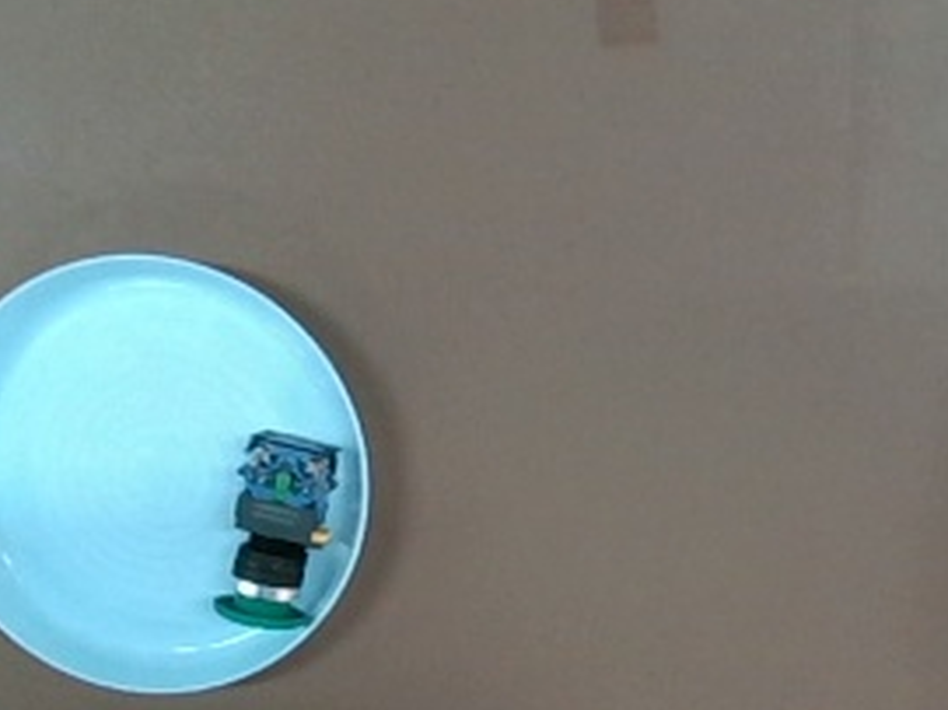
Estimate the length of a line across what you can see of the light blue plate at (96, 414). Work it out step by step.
Real size ≈ 18.2 cm
Edge pixels: (148, 257), (148, 690)
Size in the image = 690 − 257 = 433 px
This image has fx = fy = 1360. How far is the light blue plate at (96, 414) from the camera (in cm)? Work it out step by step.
Depth = focal length × real size / size in the image = 1360 × 18.2 / 433 = 57.2 cm
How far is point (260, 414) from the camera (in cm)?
56.8
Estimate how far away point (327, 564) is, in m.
0.57
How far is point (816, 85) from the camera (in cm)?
54.2
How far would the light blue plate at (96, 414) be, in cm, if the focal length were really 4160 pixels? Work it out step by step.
Depth = focal length × real size / size in the image = 4160 × 18.2 / 433 = 174.9 cm
